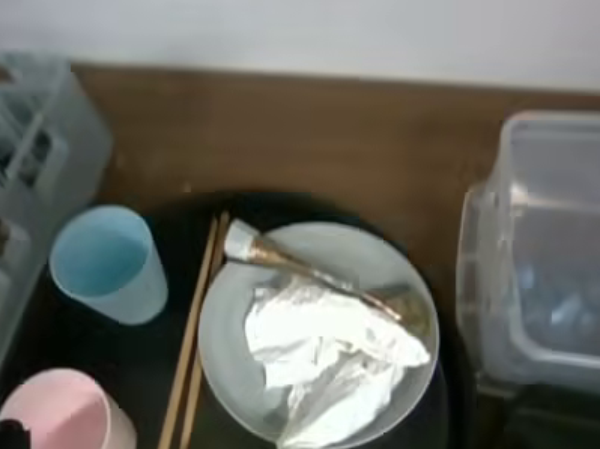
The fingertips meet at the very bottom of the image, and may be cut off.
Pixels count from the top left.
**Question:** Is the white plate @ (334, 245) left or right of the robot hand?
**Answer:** Right

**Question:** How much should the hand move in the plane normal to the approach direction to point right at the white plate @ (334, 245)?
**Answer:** 6.3 centimeters to the right, then 8.6 centimeters down

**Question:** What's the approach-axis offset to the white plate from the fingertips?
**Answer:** 32.2 centimeters

